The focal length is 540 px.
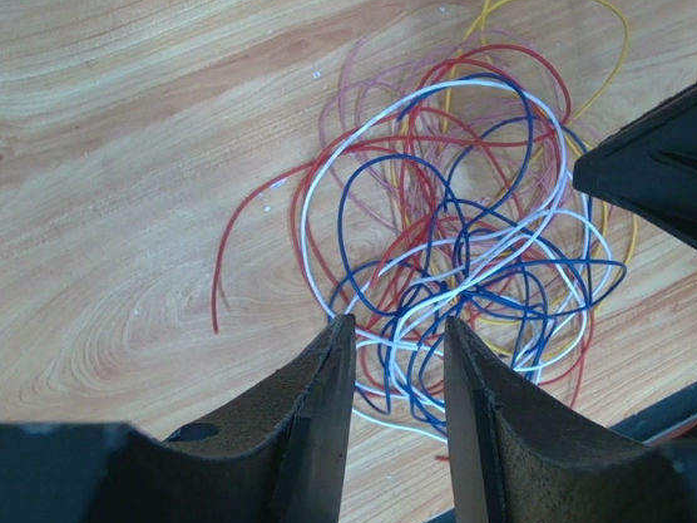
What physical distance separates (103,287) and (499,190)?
20.1 centimetres

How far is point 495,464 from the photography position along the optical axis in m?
0.067

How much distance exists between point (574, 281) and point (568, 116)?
91 mm

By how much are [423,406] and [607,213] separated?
14.8cm

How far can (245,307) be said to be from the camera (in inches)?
10.83

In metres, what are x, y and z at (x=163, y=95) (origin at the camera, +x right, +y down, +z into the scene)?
(-0.082, -0.075, 0.252)

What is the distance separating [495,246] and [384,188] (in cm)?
6.5

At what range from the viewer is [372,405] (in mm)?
289

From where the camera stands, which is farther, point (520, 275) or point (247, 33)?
point (520, 275)

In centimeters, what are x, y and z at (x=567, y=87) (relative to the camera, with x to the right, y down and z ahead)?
(11.4, -9.1, 27.2)

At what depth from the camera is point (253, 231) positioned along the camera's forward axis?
26.8 cm

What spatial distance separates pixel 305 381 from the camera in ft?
0.320

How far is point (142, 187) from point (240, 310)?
0.073 m

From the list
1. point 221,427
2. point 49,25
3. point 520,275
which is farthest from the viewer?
point 520,275

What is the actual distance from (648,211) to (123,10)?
23.1 cm

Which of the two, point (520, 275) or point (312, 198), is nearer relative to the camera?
point (312, 198)

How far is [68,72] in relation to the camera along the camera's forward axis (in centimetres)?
24.6

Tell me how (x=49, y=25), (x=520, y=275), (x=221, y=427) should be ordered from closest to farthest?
(x=221, y=427) < (x=49, y=25) < (x=520, y=275)

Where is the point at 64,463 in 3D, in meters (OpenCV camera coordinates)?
(-0.017, 0.012, 0.033)

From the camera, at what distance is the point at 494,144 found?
273 mm

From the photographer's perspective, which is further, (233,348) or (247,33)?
(233,348)

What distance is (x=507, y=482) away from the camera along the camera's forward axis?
2.36 inches

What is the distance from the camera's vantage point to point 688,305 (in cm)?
30.6
